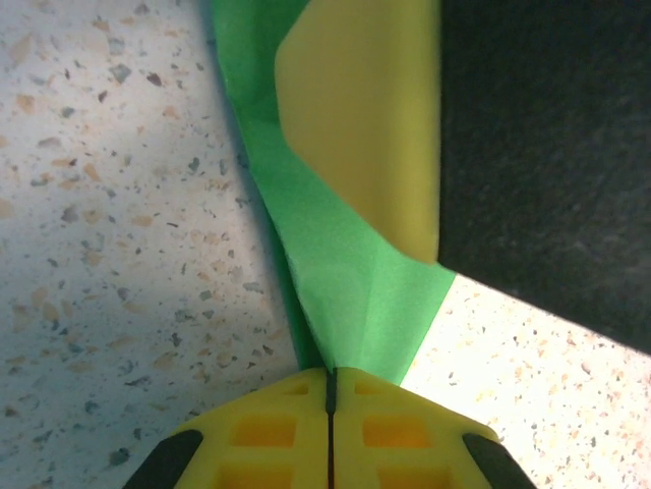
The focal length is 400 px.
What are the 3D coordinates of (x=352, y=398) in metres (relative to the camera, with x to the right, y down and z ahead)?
(0.005, 0.029, 0.074)

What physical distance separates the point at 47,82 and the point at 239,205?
3.8 cm

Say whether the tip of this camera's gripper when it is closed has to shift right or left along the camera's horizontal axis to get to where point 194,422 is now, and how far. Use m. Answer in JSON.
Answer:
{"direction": "left", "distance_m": 0.023}

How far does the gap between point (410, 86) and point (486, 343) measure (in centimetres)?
9.7

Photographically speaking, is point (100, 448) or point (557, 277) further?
point (100, 448)

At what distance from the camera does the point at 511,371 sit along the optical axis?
4.72 inches

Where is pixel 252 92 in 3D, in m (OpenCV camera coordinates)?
(-0.014, -0.030, 0.077)

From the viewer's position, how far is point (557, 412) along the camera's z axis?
131 millimetres

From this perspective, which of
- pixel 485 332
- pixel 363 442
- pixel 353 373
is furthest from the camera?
pixel 485 332

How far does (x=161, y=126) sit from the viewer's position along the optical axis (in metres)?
0.074

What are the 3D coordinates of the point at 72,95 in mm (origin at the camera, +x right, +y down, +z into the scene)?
(-44, -26, 68)

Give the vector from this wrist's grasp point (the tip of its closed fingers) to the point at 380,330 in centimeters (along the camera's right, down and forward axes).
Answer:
(1.2, -1.3, 0.4)

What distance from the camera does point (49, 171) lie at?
6.8 cm

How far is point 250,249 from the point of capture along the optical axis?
8.3cm

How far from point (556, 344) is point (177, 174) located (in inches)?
4.88

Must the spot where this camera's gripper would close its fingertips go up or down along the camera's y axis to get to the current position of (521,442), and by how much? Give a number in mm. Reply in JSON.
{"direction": "down", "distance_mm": 29}

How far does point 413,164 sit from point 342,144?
0.013 m

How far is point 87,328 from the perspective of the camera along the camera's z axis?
0.073 meters

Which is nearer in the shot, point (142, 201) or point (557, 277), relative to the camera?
point (557, 277)

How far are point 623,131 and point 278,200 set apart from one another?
0.198ft

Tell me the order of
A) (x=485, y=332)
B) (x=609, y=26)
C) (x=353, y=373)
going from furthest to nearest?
(x=485, y=332) → (x=353, y=373) → (x=609, y=26)

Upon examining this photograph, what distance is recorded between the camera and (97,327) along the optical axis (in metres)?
0.074

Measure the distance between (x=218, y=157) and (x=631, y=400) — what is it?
0.171m

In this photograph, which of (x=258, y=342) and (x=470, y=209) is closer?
(x=470, y=209)

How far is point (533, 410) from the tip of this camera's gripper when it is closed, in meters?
0.076

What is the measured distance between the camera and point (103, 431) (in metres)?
0.076

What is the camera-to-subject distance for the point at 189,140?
0.250ft
